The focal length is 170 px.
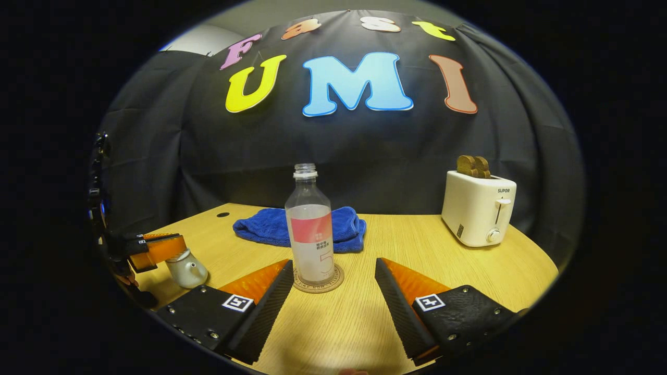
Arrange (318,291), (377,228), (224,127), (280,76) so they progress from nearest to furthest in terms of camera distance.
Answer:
1. (318,291)
2. (377,228)
3. (280,76)
4. (224,127)

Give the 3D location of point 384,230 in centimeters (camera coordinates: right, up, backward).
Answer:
(13.1, -11.3, -41.5)

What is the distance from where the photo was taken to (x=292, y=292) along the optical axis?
0.211m

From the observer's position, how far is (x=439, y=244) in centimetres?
30.4

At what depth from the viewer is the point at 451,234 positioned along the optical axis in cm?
33.0

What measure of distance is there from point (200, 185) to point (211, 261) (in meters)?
0.753

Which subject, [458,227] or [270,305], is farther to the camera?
[458,227]

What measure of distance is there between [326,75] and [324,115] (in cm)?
19.3

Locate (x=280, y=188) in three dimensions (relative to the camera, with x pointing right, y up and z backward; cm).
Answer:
(-20.5, 1.4, -61.6)

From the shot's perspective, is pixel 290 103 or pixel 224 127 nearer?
pixel 290 103

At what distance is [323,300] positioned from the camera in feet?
0.639

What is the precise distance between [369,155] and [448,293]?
480 millimetres

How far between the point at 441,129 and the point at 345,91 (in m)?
0.342

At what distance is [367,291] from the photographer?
0.206 m

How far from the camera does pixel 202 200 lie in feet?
2.592

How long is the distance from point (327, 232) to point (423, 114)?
487mm

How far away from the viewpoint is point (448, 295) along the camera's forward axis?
0.060 metres

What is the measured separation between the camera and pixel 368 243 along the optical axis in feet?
1.169

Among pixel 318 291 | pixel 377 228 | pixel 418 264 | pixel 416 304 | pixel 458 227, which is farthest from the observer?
pixel 377 228

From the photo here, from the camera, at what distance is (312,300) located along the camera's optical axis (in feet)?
0.635

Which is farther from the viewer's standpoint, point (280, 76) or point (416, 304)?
point (280, 76)

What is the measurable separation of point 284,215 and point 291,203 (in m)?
0.261

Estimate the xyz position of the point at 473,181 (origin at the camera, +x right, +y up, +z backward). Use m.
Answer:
(0.265, 0.023, -0.239)
